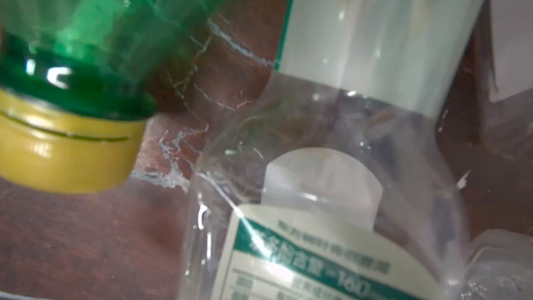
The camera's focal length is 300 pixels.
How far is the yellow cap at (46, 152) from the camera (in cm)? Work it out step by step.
Actual size ≈ 1.6 cm
Opposite edges: (35, 189), (59, 109)
Size in pixels = √((59 − 35)² + (189 − 109)²) = 84 px
Distance from the camera = focal length × actual size / size in pixels = 300 × 1.6 / 84 = 5.7 cm
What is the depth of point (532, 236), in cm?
13.6
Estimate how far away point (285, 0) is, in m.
0.090
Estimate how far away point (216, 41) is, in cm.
9.2
